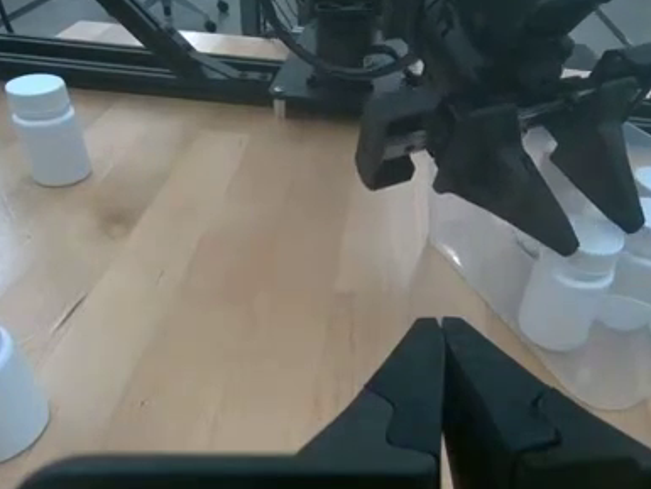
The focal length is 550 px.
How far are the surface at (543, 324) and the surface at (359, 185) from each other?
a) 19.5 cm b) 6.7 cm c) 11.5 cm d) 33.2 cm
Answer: a
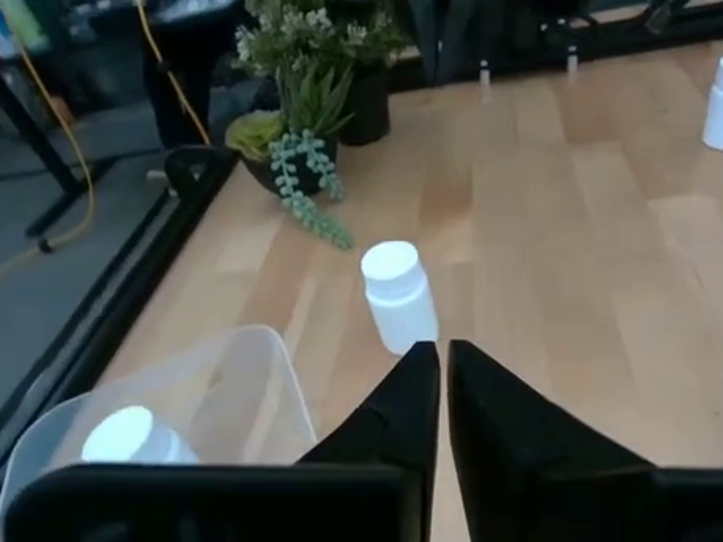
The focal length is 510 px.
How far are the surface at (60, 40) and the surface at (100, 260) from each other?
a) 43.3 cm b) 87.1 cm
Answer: b
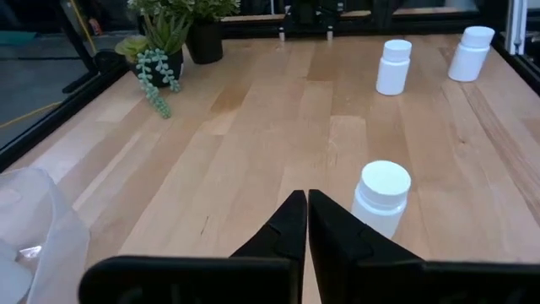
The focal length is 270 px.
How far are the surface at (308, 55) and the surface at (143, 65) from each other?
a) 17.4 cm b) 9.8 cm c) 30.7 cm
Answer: c
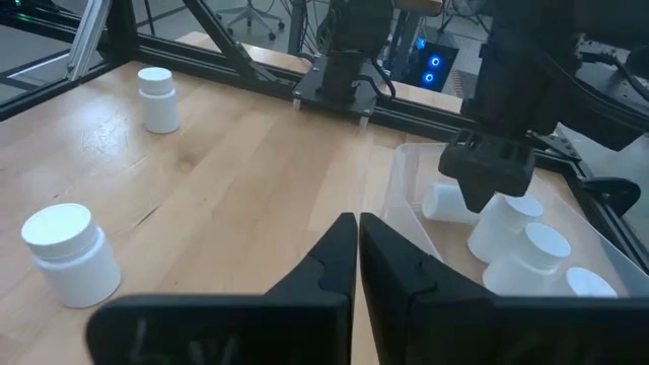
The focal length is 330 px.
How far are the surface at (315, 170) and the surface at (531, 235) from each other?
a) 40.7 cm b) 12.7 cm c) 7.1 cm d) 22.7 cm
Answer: d
